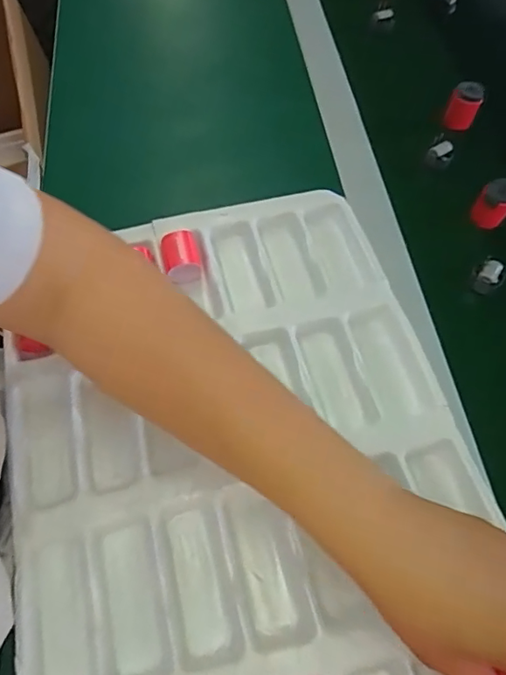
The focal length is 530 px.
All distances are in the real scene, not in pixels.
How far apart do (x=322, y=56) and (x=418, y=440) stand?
45.8 centimetres

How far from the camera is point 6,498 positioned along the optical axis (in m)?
0.365

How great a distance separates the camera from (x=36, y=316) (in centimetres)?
31.7

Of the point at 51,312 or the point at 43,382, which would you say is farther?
the point at 43,382

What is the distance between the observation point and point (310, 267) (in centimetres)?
46.2

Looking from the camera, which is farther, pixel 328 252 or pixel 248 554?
pixel 328 252

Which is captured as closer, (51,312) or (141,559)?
(51,312)

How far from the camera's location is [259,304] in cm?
44.6

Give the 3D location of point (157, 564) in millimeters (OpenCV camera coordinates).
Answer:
(-65, 147, 367)

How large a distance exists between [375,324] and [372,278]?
43 mm

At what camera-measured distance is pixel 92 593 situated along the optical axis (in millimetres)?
351

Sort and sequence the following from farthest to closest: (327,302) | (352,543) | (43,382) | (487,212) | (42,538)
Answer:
1. (487,212)
2. (327,302)
3. (43,382)
4. (42,538)
5. (352,543)

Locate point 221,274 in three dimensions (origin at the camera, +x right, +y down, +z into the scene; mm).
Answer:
(-28, -57, 456)

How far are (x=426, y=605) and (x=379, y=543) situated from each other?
0.034 meters

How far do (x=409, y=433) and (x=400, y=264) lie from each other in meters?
0.163

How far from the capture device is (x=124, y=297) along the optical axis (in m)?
0.303

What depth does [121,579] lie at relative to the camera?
37.5 cm

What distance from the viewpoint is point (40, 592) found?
0.365 m

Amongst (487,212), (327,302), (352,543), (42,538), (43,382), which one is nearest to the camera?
(352,543)

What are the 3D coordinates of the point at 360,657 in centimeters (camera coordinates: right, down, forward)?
(6.1, 18.5, 35.1)

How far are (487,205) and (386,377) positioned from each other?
202 millimetres

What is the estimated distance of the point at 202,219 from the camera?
47.1cm

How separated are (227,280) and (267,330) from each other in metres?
0.059
